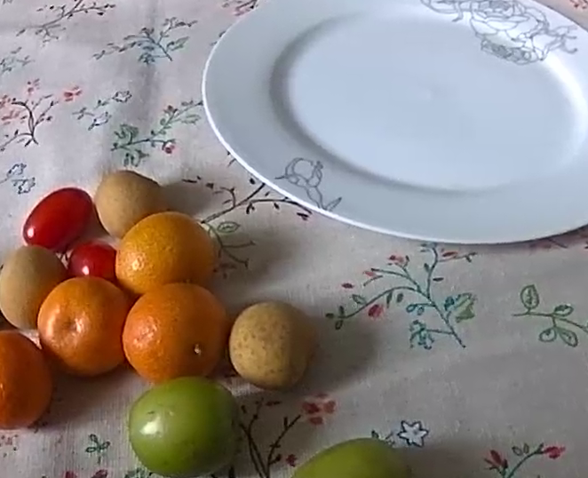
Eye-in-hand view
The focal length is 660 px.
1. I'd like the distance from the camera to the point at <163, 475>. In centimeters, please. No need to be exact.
18 cm
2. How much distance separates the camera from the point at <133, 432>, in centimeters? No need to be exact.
18 cm
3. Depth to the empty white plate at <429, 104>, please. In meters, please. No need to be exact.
0.30 m
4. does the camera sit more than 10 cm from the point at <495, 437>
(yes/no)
yes
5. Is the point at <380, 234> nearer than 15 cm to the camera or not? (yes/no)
no
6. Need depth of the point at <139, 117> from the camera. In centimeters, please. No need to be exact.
31 cm
